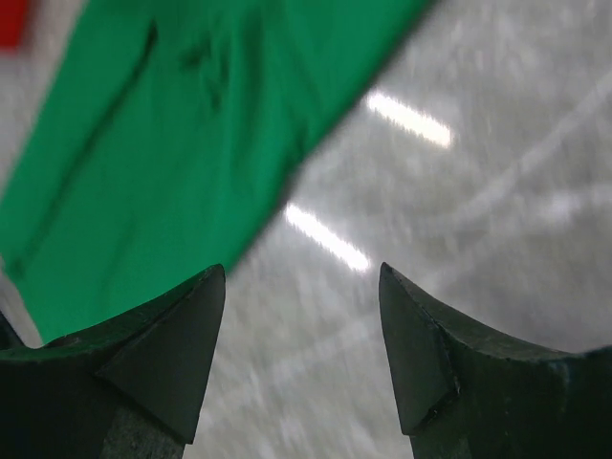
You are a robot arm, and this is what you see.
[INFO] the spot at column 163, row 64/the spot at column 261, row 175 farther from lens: the spot at column 163, row 64
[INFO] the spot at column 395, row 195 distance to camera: 0.22 m
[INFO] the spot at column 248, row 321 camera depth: 0.28 m
